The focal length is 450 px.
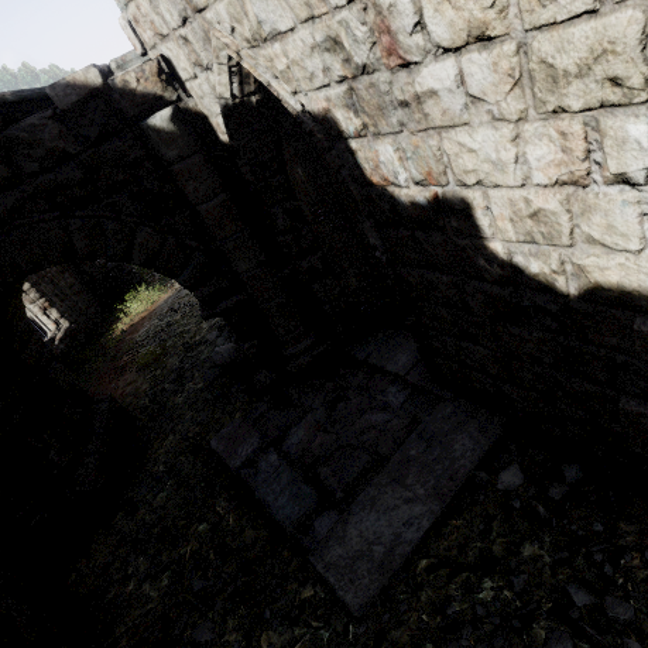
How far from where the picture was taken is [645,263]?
2.35 m

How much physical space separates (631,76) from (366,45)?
1652mm

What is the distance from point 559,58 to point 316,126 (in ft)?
7.03

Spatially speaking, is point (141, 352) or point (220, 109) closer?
point (220, 109)

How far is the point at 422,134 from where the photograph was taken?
301 cm

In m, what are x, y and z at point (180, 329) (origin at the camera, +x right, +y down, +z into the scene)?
(-3.63, 0.15, 12.10)

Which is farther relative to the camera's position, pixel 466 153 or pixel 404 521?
pixel 404 521

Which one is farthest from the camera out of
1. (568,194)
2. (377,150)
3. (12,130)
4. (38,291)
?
(38,291)

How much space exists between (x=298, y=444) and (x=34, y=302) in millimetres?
11593

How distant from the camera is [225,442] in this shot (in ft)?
21.2

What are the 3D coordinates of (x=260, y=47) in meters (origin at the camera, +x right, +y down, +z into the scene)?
(-0.50, -2.26, 3.74)

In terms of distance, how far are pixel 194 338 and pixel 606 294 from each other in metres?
9.75

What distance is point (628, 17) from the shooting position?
1.74 metres

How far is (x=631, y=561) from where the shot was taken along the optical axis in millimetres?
3220

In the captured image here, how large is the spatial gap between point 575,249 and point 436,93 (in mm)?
1285

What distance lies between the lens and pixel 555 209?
2.58 metres

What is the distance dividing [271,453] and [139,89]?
4.47 meters

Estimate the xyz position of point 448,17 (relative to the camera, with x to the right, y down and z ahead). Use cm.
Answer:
(67, -164, 234)

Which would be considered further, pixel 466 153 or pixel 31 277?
pixel 31 277

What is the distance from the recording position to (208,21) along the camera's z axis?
407 cm

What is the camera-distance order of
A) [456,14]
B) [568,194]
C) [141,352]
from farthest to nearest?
[141,352]
[568,194]
[456,14]

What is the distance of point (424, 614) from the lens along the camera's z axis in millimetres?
3671

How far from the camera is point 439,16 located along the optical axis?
2.37 m
